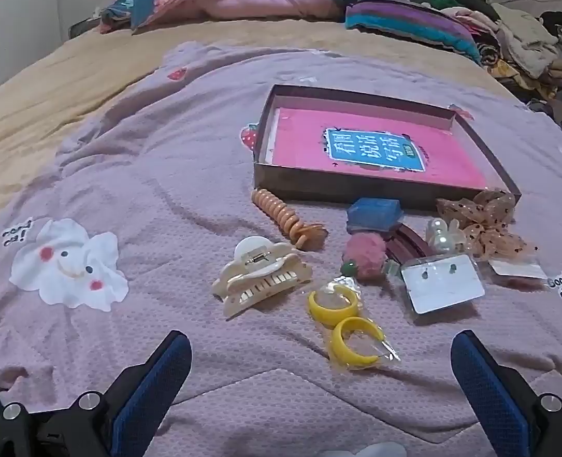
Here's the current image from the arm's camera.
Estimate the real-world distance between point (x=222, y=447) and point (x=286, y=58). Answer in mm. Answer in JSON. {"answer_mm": 701}
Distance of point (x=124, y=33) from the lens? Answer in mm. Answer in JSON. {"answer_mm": 1084}
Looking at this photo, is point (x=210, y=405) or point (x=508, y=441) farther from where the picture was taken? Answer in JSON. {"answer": "point (x=210, y=405)"}
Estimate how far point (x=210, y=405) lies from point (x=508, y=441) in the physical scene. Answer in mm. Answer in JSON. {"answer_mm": 175}
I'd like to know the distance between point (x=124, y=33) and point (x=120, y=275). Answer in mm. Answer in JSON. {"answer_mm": 1344}
